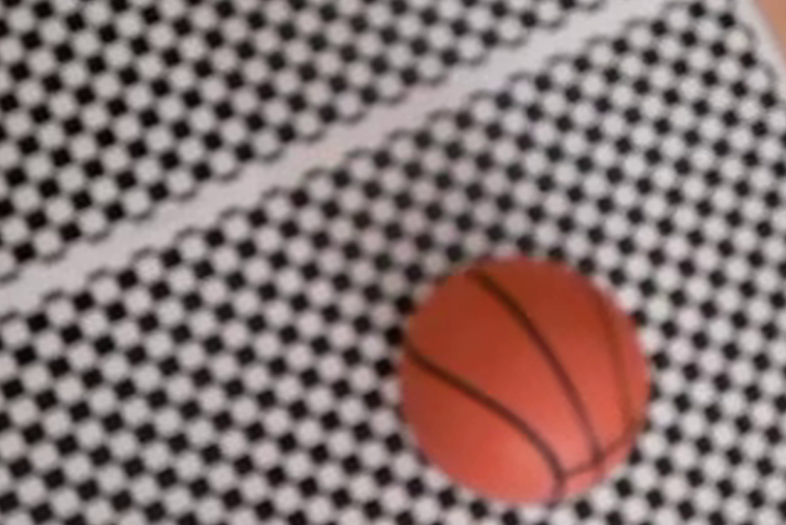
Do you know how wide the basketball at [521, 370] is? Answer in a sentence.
The physical width of the basketball at [521, 370] comes out to 6 cm.

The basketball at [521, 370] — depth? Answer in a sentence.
In this image, the depth of the basketball at [521, 370] is roughly 20 cm.

